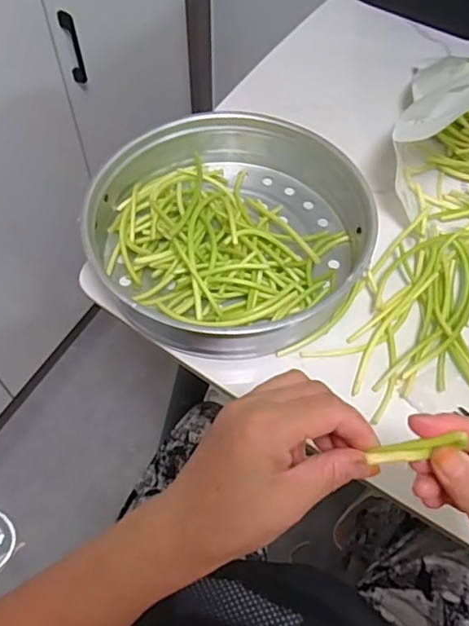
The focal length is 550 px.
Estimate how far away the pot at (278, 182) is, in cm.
51.6
